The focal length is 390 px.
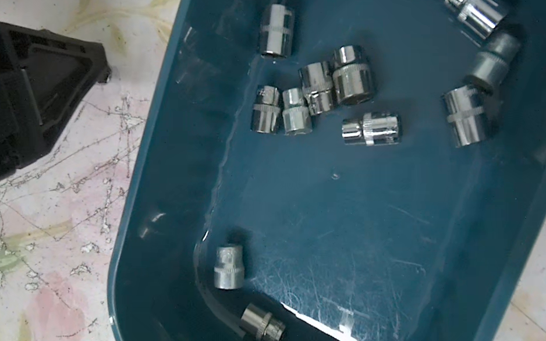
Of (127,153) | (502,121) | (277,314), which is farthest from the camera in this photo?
(127,153)

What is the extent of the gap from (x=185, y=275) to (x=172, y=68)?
0.121 metres

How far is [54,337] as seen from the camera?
32.0cm

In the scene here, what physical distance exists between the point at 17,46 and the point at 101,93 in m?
0.093

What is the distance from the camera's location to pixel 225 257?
0.776 feet

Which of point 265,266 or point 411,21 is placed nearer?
point 411,21

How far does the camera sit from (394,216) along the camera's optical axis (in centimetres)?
21.3

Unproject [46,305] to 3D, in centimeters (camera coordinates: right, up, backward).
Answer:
(-18.3, -10.0, -32.1)

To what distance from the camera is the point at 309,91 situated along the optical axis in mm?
211

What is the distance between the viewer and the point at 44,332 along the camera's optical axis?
323 mm

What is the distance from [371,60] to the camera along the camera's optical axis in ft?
0.698

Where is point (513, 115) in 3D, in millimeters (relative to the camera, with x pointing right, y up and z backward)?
(116, 25, -187)

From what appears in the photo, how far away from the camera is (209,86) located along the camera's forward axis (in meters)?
0.211

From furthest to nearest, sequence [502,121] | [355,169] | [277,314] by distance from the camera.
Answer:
[277,314]
[355,169]
[502,121]

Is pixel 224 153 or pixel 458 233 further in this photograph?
pixel 224 153

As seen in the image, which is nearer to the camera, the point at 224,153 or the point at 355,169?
the point at 355,169

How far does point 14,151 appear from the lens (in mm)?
191

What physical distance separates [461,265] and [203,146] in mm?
148

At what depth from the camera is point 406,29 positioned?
0.674ft

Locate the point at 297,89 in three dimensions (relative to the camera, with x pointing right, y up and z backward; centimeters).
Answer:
(1.4, 4.3, -21.9)

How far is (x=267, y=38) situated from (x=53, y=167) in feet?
0.674

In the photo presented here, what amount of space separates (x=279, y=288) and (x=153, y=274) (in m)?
0.074
